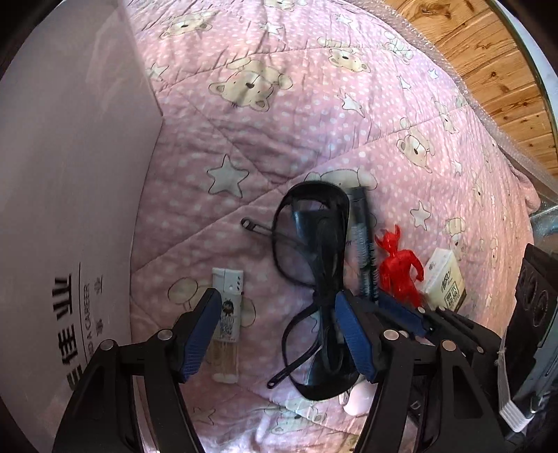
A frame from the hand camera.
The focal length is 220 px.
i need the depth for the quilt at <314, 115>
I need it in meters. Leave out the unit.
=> 0.149
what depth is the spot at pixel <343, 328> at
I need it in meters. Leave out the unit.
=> 0.098
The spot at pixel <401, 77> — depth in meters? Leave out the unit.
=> 0.185
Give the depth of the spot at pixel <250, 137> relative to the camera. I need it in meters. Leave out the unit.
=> 0.136
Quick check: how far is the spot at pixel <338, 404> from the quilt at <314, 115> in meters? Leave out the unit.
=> 0.253
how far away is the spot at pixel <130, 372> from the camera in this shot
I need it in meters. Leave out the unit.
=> 0.056
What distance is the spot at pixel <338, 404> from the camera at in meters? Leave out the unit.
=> 0.148
